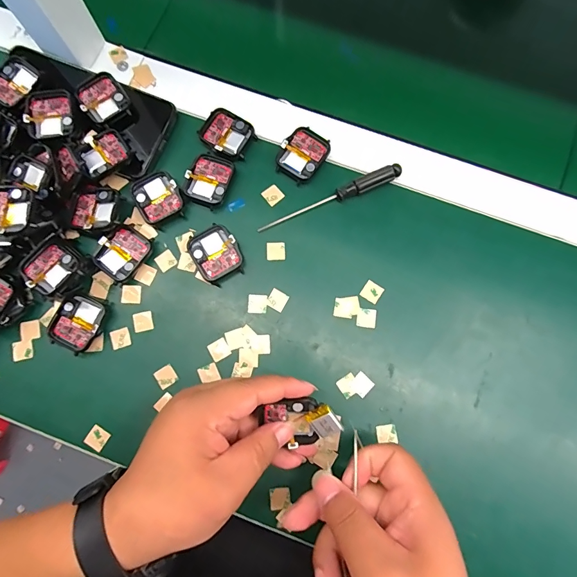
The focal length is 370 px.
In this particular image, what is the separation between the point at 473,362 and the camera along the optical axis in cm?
30.3

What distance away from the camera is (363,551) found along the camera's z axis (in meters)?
0.201

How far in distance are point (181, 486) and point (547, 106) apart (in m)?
2.202

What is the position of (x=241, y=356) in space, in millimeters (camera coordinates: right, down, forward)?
(-38, 55, 303)

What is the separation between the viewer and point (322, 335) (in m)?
0.308

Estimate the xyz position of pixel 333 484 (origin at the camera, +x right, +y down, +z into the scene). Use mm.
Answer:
(29, 124, 235)

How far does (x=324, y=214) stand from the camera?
0.325 m

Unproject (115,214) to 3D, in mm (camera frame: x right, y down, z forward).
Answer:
(-143, -61, 308)

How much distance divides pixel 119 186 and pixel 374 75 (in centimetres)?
104.2

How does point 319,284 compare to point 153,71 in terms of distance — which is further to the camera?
point 153,71

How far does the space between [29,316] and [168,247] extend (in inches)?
4.93

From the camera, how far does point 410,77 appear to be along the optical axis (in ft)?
3.868

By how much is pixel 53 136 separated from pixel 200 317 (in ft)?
0.632

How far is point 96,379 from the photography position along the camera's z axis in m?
0.301

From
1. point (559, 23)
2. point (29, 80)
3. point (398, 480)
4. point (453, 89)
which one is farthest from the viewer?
point (559, 23)

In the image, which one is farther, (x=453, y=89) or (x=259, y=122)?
(x=453, y=89)

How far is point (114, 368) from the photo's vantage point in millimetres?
303

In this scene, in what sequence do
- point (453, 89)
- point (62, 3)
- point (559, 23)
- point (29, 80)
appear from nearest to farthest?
point (62, 3) → point (29, 80) → point (453, 89) → point (559, 23)

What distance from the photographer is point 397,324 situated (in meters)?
0.308

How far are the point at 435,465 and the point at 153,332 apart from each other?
9.77 inches

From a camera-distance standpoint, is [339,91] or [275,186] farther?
[339,91]

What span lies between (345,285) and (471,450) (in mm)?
161

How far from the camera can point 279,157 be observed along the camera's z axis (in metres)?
0.328
